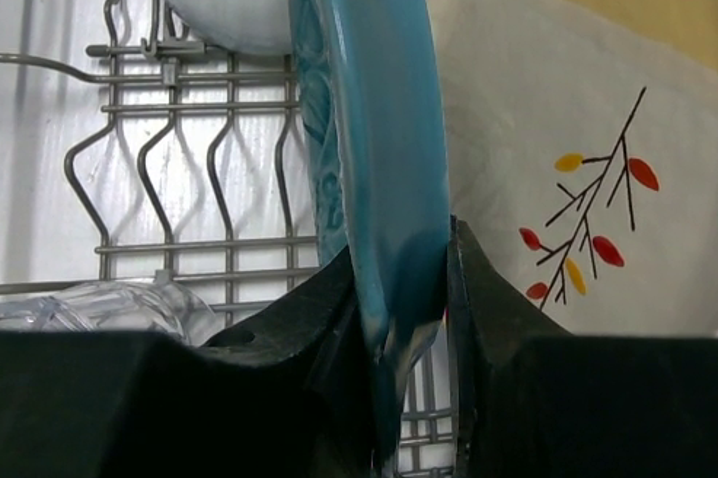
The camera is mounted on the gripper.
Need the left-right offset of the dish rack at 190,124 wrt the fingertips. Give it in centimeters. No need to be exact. left: 12cm
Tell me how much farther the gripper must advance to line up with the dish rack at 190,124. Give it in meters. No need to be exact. 0.12m
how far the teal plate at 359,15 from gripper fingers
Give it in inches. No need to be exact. 3in
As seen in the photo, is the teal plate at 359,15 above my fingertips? yes
